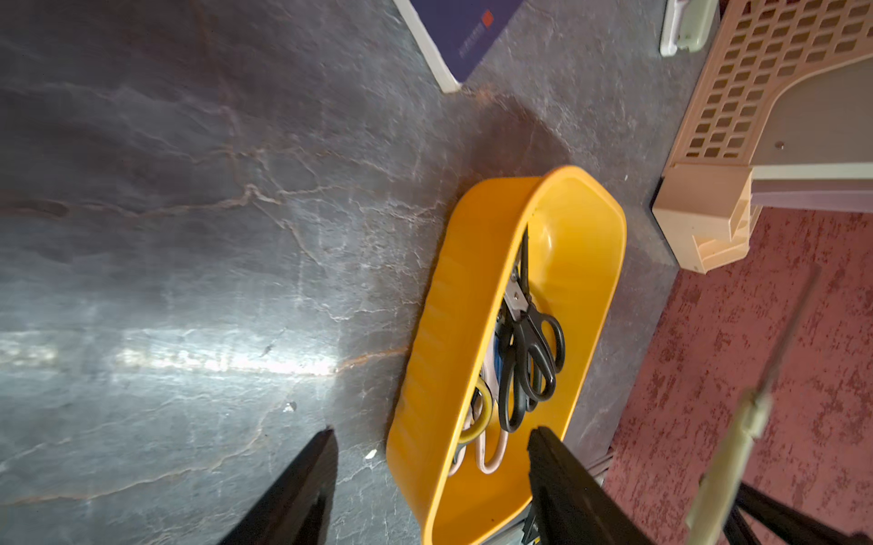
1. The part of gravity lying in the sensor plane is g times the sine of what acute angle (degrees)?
~44 degrees.
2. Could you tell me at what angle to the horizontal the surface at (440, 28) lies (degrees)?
~5 degrees.
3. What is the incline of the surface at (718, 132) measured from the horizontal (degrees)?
~89 degrees.
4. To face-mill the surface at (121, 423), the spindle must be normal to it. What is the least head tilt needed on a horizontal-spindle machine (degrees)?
~90 degrees.
